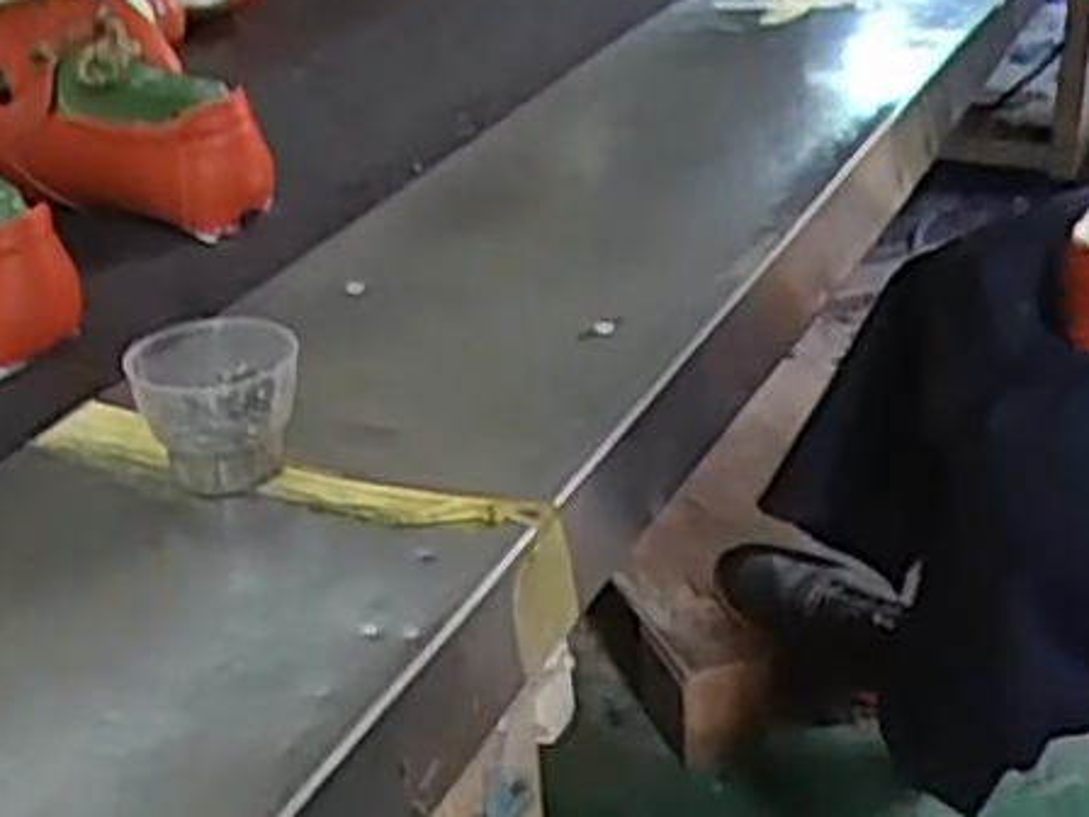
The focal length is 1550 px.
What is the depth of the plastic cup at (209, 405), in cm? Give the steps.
Endpoints: (211, 317), (211, 496)
True size ≈ 6.9 cm
Size in pixels = 496 − 317 = 179 px
Distance = focal length × true size ÷ size in pixels = 1550 × 6.9 ÷ 179 = 59.7 cm
